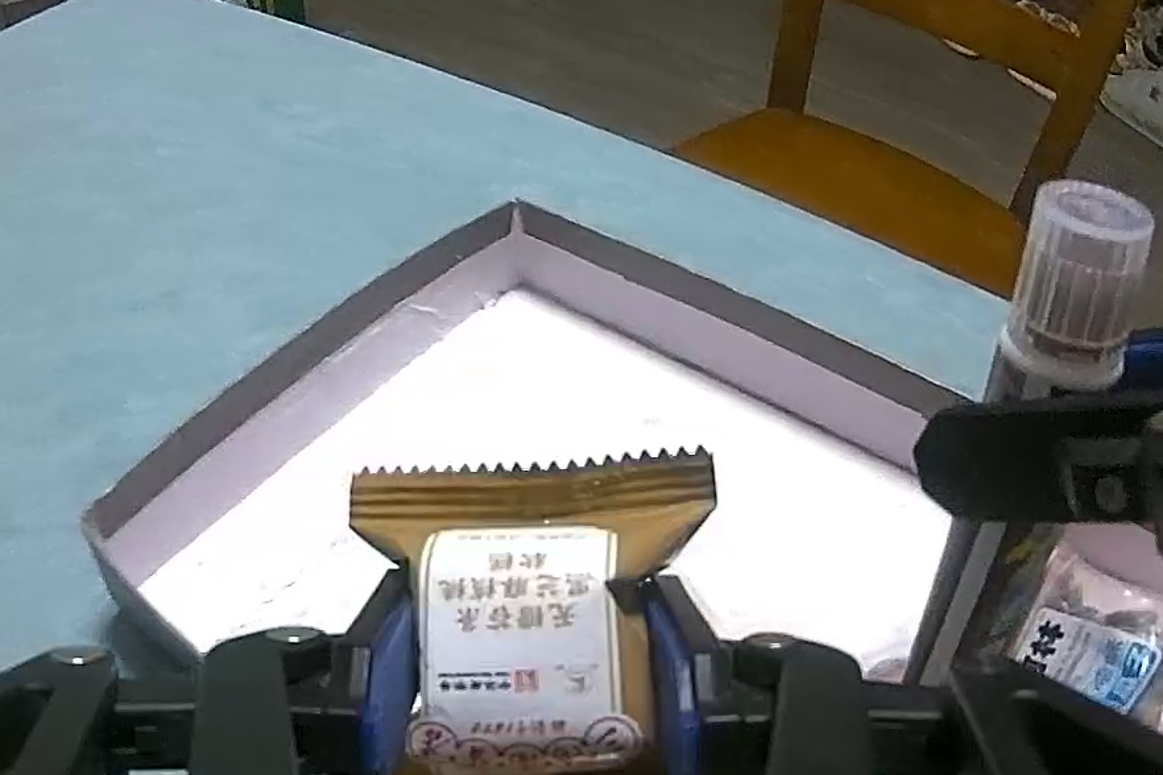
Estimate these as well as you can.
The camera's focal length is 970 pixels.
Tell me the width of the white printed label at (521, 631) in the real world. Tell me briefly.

I'd estimate 0.027 metres.

